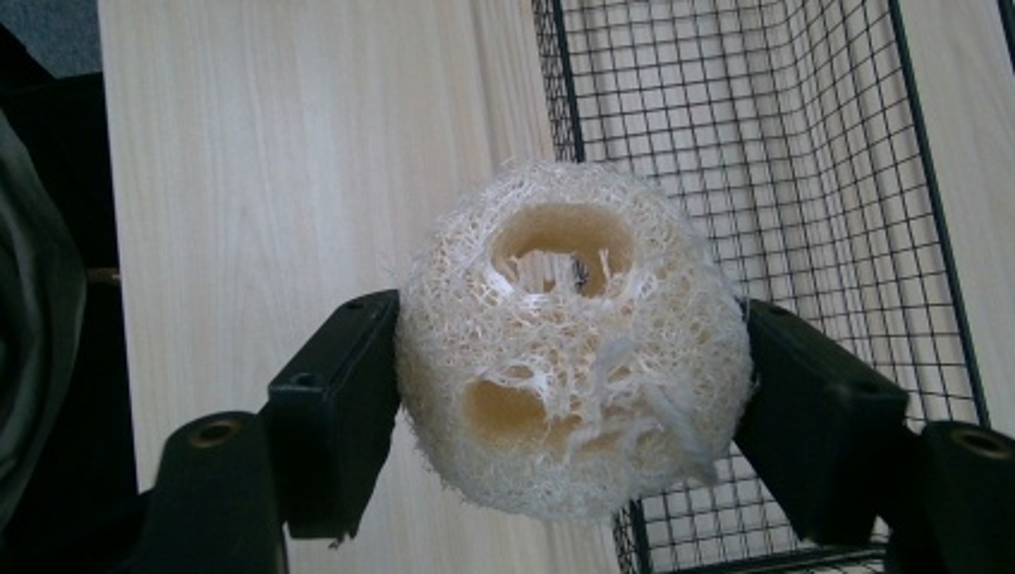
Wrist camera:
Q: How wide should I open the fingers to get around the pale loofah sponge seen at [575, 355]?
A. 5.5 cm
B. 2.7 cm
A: A.
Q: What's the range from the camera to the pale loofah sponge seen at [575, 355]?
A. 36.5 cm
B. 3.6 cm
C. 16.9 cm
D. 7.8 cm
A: D.
